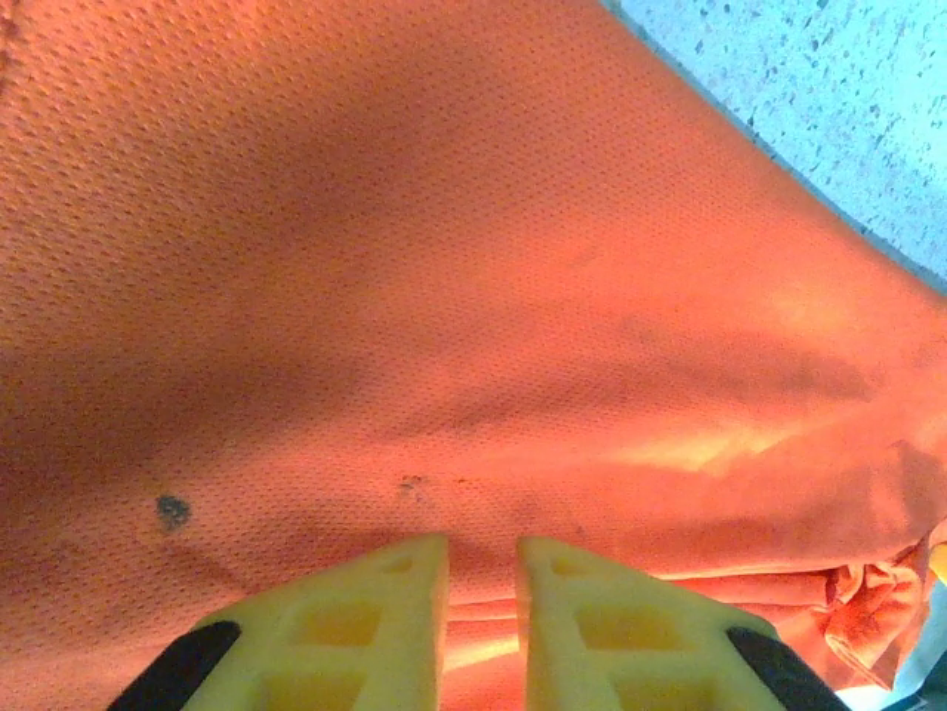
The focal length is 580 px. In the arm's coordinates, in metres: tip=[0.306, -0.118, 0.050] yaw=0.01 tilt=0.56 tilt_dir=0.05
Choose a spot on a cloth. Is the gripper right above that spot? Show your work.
Cloth: at (366, 274)
Going straight down, the gripper lands at: (414, 483)
Gap right in the image ≈ -0.004 m
Gap up in the image ≈ 0.042 m
Image right, in the arm's axes = (cos(yaw), sin(yaw)) = (cos(0.01), sin(0.01)) = (1.000, 0.010)
Image up, in the arm's axes = (-sin(yaw), cos(yaw)) = (-0.010, 1.000)
Move = gap right · image right + gap up · image up = -0.004 · (1.000, 0.010) + 0.042 · (-0.010, 1.000) = (-0.004, 0.042) m
New position = tip + move = (0.306, -0.118) + (-0.004, 0.042) = (0.302, -0.076) m
Distance to move = √((-0.004)² + 0.042²) = 0.042 m
Lined up (within 0.02 m)? 0.042 ≥ 0.02, so no
